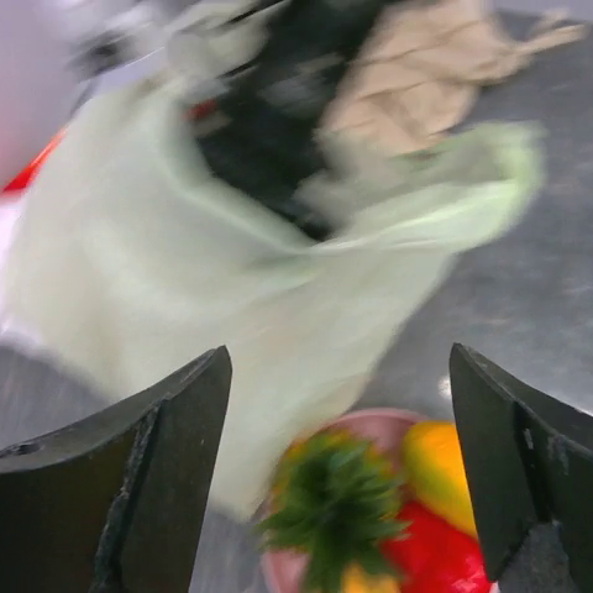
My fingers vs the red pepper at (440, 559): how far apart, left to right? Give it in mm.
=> Looks like 73 mm to the right.
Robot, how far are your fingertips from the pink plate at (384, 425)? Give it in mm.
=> That's about 301 mm.
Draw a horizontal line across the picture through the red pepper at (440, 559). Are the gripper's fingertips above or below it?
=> The gripper's fingertips appear above the red pepper at (440, 559) in the picture.
